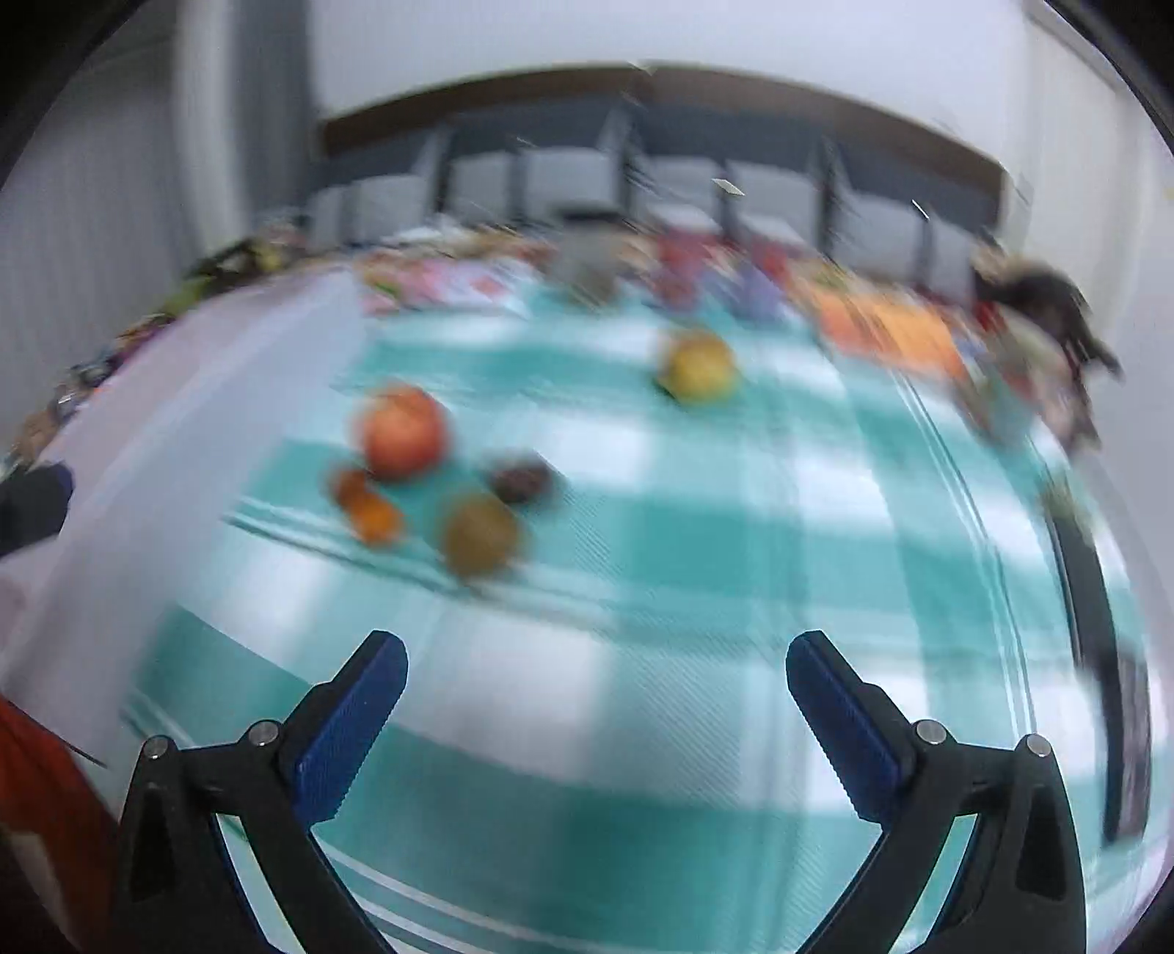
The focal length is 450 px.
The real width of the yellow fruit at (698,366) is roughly 61 millimetres.
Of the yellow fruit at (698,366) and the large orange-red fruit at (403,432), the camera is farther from the yellow fruit.
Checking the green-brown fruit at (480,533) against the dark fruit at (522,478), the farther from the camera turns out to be the dark fruit.
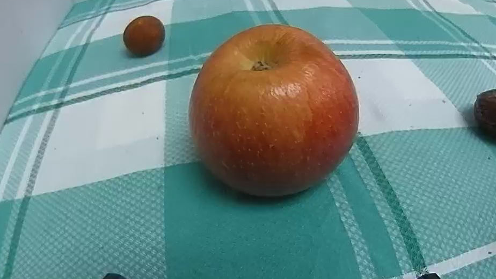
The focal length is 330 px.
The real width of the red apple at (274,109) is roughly 62 millimetres.
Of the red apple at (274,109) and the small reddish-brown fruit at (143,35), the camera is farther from the small reddish-brown fruit.
